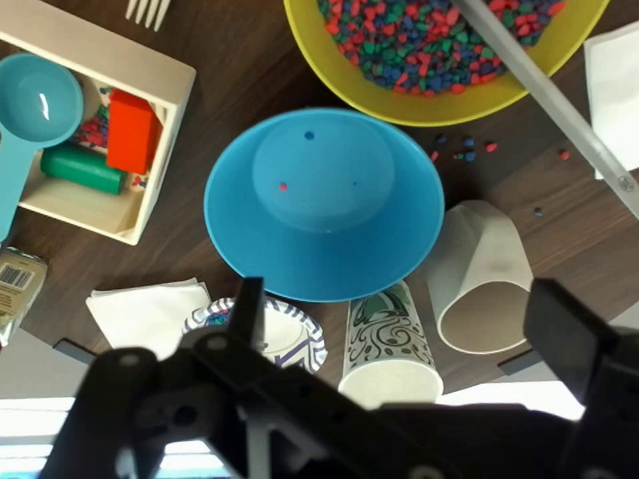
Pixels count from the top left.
Looking at the blue bowl at (326, 260), how wide is it? Tell me briefly. Answer: About 17.2 centimeters, judging by the image.
Could you check which is nearer to the camera, the coffee cup at (385, 336) or the beige pitcher at (482, 279)? Answer in a sentence. Answer: Pretty sure it's the beige pitcher.
